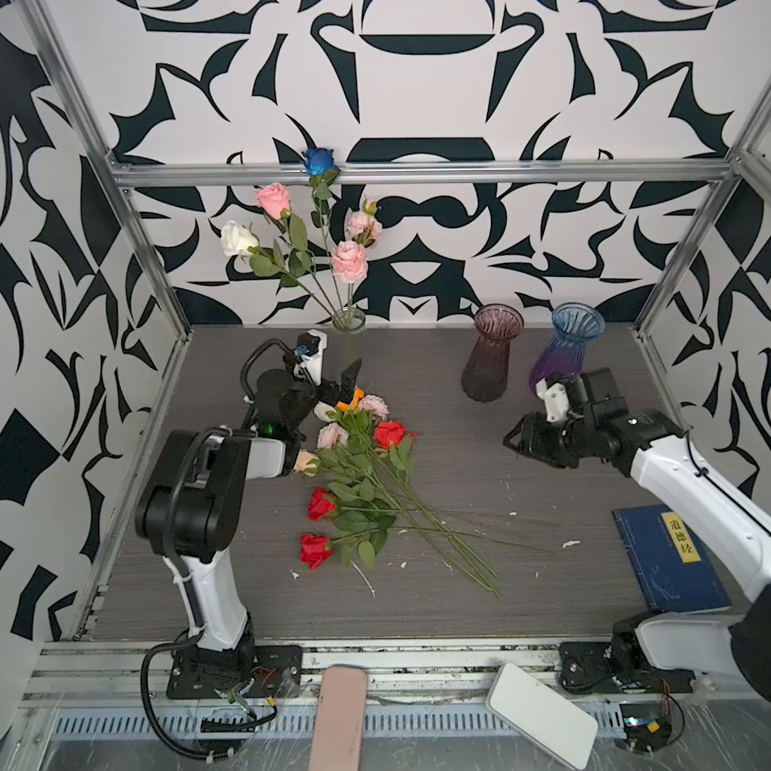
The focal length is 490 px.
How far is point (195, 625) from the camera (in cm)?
59.4
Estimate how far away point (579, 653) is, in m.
0.763
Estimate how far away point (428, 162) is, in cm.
95.5
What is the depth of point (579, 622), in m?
0.806
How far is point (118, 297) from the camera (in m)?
1.006
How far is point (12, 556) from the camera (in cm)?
71.5
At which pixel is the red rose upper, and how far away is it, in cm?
(389, 434), 97.8 cm
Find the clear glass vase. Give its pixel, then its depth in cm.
(347, 319), 99.9 cm
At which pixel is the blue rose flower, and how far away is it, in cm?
(320, 163), 88.4 cm
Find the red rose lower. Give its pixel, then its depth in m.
(314, 549), 0.838 m
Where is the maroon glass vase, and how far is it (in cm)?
(488, 360), 101.3 cm
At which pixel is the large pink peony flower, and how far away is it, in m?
(349, 259), 0.881 m
